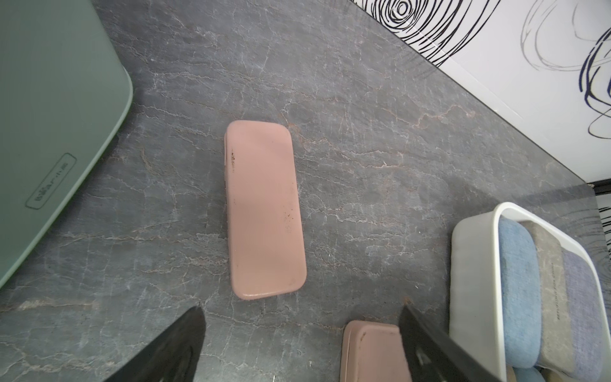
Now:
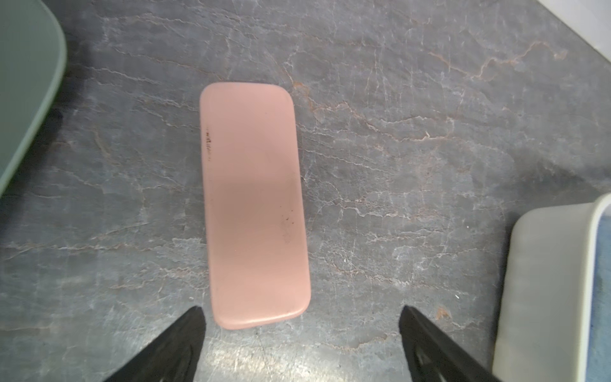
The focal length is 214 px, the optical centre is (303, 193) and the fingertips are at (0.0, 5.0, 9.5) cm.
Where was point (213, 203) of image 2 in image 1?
[235, 202]
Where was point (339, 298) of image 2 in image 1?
[326, 285]
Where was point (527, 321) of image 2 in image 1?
[467, 299]
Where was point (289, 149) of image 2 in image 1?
[289, 167]
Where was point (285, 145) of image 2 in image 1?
[286, 164]
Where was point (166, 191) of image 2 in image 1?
[193, 196]
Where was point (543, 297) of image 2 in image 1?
[473, 278]
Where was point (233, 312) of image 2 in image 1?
[248, 285]
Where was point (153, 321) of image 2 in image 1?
[178, 301]
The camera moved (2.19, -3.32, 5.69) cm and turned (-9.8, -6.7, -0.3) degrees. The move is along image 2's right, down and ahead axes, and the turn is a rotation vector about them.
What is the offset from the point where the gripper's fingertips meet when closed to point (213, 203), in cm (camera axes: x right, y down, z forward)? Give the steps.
In image 1: (235, 202)
Lens distortion: small
Without the rotation = (235, 202) rotated by (9.8, 6.7, 0.3) degrees = (261, 165)
Shift in x = 261 − 213 = 48 px
Pixels from centre = 261 − 303 = -42 px
Depth = (focal length × move right − pixels from centre × move ahead) ÷ shift = (214 × 2.19 − (-42) × 5.69) ÷ 48 = (468.66 − (-238.98)) ÷ 48 = 707.64 ÷ 48 = 14.7 cm
Right of the camera = (x − centre x) × depth ÷ focal length = (213 − 303) × 14.7 ÷ 214 = -6.2 cm
Down from the camera = (y − centre y) × depth ÷ focal length = (203 − 193) × 14.7 ÷ 214 = 0.7 cm
From the fingertips = (right, down, depth) − fingertips = (-6.2, 0.7, 14.7) − (0.0, 5.0, 9.5) = (-6.2, -4.3, 5.2) cm
Between the fingers? no
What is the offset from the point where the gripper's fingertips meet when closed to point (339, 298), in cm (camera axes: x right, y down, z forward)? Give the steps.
In image 1: (326, 285)
Lens distortion: small
Without the rotation = (326, 285) rotated by (9.8, 6.7, 0.3) degrees = (349, 246)
Shift in y = 246 − 298 = -52 px
Pixels from centre = 246 − 193 = 53 px
Depth = (focal length × move down − pixels from centre × move ahead) ÷ shift = (214 × (-3.32) − 53 × 5.69) ÷ (-52) = (-710.48 − 301.57) ÷ (-52) = -1012.05 ÷ (-52) = 19.5 cm
Right of the camera ≈ 3.3 cm
Down from the camera ≈ 8.9 cm
From the fingertips = (right, down, depth) − fingertips = (3.3, 8.9, 19.5) − (0.0, 5.0, 9.5) = (3.3, 3.9, 10.0) cm
Between the fingers? no
